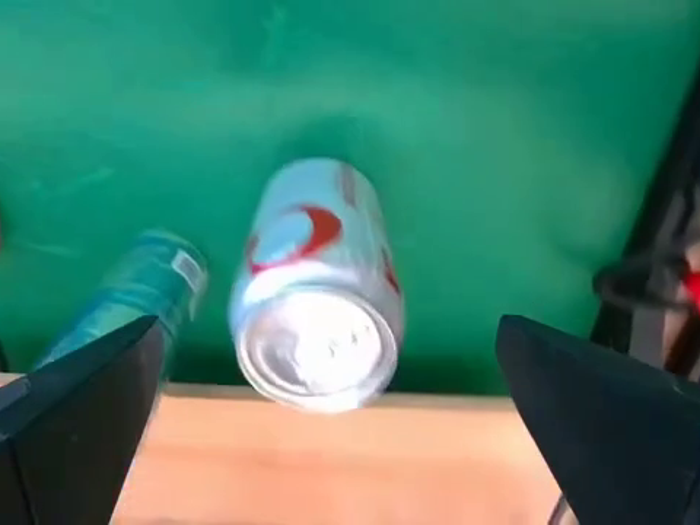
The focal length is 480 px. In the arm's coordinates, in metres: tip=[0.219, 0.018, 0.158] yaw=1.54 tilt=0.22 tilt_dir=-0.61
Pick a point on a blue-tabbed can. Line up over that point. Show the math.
Blue-tabbed can: pixel (155, 283)
Spot straight below the gripper: (357, 136)
Offset right in the image ≈ -0.099 m
Offset up in the image ≈ -0.064 m
Image right, in the arm's axes = (cos(yaw), sin(yaw)) = (cos(1.54), sin(1.54)) = (0.031, 1.000)
Image up, in the arm's axes = (-sin(yaw), cos(yaw)) = (-1.000, 0.031)
Move = offset right × image right + offset up × image up = -0.099 × (0.031, 1.000) + (-0.064) × (-1.000, 0.031) = (0.061, -0.101) m
Goal = tip + move = (0.219, 0.018) + (0.061, -0.101) = (0.280, -0.083) m
Distance to move = √(0.061² + (-0.101)²) = 0.118 m
Lined up already (within 0.02 m)? 0.118 ≥ 0.02, so no
